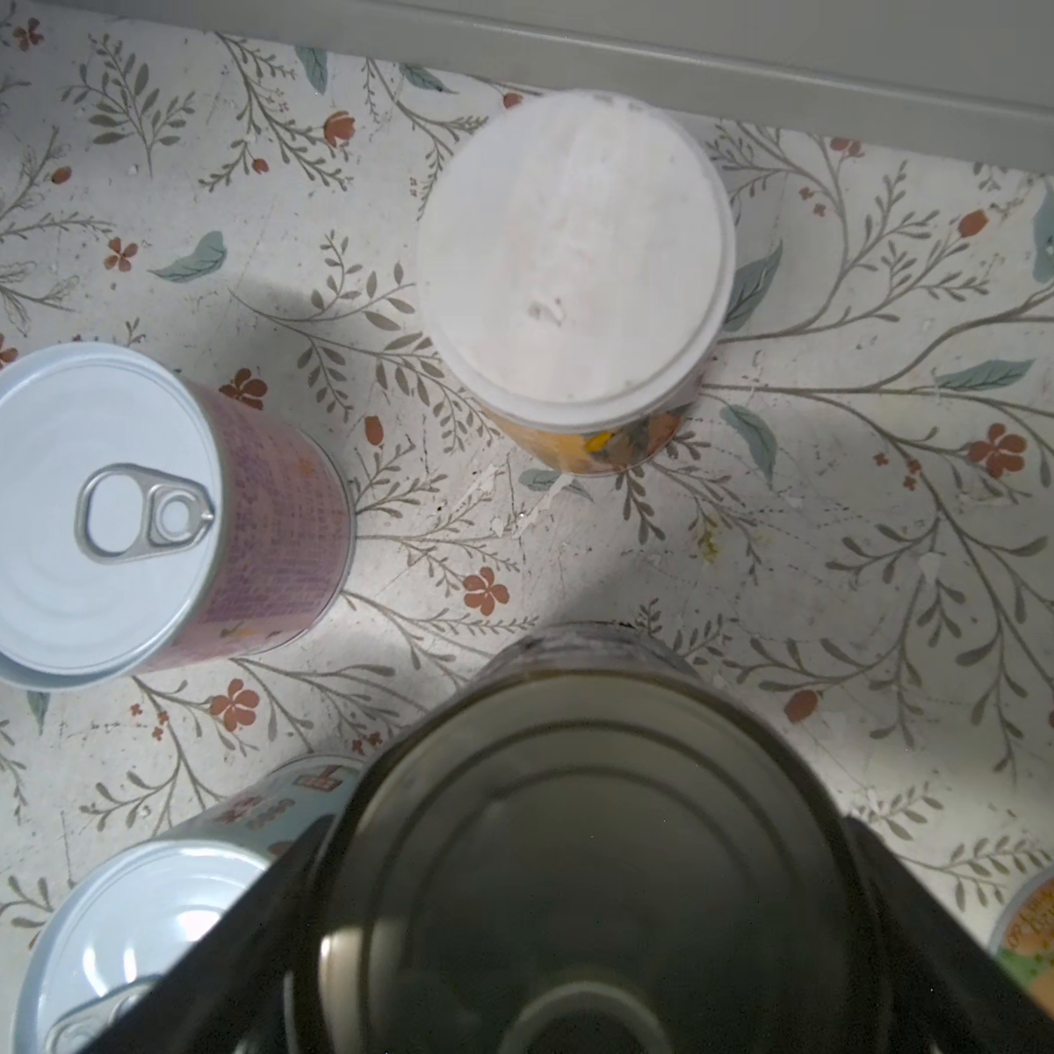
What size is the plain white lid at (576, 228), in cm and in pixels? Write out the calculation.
Actual size: about 6.4 cm
Edge pixels: (576, 92), (576, 429)
Size in pixels = 429 - 92 = 337 px
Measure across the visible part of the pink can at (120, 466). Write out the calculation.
Actual size: about 7.2 cm
Edge pixels: (95, 343), (161, 668)
Size in pixels = sqrt((161 - 95)^2 + (668 - 343)^2) = 332 px
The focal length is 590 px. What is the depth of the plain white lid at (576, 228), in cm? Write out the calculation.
Depth = focal length * actual size / size in pixels = 590 * 6.4 / 337 = 11.2 cm
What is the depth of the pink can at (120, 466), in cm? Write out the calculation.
Depth = focal length * actual size / size in pixels = 590 * 7.2 / 332 = 12.8 cm
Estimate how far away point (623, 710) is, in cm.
7.4
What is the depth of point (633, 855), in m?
0.072
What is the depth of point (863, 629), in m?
0.178
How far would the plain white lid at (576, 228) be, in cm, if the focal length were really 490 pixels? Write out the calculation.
Depth = focal length * actual size / size in pixels = 490 * 6.4 / 337 = 9.3 cm
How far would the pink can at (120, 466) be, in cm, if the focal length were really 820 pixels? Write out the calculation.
Depth = focal length * actual size / size in pixels = 820 * 7.2 / 332 = 17.8 cm
